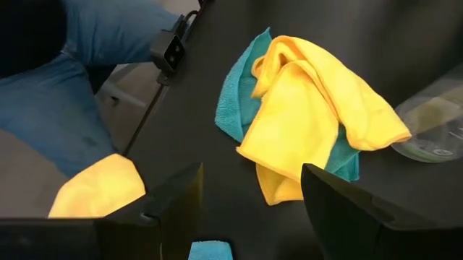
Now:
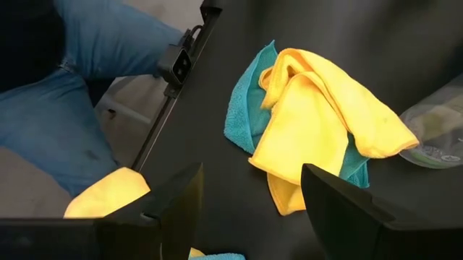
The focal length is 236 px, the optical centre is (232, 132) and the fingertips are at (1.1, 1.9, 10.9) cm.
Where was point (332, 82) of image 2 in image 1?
[325, 71]
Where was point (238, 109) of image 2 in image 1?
[229, 97]
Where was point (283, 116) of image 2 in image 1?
[272, 106]
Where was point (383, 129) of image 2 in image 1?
[376, 121]
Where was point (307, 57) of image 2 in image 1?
[300, 45]
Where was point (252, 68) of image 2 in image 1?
[245, 56]
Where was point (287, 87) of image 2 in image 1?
[278, 76]
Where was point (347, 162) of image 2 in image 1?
[336, 154]
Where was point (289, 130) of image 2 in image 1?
[278, 120]
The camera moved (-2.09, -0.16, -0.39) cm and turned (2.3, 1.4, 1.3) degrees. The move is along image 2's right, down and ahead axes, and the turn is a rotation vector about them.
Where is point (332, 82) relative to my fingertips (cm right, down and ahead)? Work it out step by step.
Same point in image 1: (325, 71)
Lens distortion: small
With the camera's turn undone = (325, 71) rotated by (-2.3, -1.4, -1.3) degrees = (316, 80)
Shift in x = 316 - 332 = -16 px
Pixels from centre = 316 - 232 = 84 px
Depth = (focal length * move right - pixels from centre * move ahead) / shift = (236 * (-2.09) - 84 * (-0.39)) / (-16) = (-493.24 - (-32.76)) / (-16) = -460.48 / (-16) = 28.8 cm
Right of the camera = (x - centre x) * depth / focal length = (332 - 232) * 28.8 / 236 = 12.2 cm
Down from the camera = (y - centre y) * depth / focal length = (82 - 132) * 28.8 / 236 = -6.1 cm
From the fingertips = (right, down, depth) - fingertips = (12.2, -6.1, 28.8) - (1.1, 1.9, 10.9) = (11.1, -8.0, 17.9) cm
If I closed now, would that point be between the fingertips? no
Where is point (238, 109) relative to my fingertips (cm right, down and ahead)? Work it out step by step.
Same point in image 1: (229, 97)
Lens distortion: small
With the camera's turn undone = (229, 97) rotated by (-2.3, -1.4, -1.3) degrees = (223, 107)
Shift in x = 223 - 238 = -15 px
Pixels from centre = 223 - 232 = -9 px
Depth = (focal length * move right - pixels from centre * move ahead) / shift = (236 * (-2.09) - (-9) * (-0.39)) / (-15) = (-493.24 - 3.51) / (-15) = -496.75 / (-15) = 33.1 cm
Right of the camera = (x - centre x) * depth / focal length = (238 - 232) * 33.1 / 236 = 0.8 cm
Down from the camera = (y - centre y) * depth / focal length = (109 - 132) * 33.1 / 236 = -3.2 cm
From the fingertips = (right, down, depth) - fingertips = (0.8, -3.2, 33.1) - (1.1, 1.9, 10.9) = (-0.3, -5.1, 22.2) cm
If I closed now, would that point be between the fingertips? no
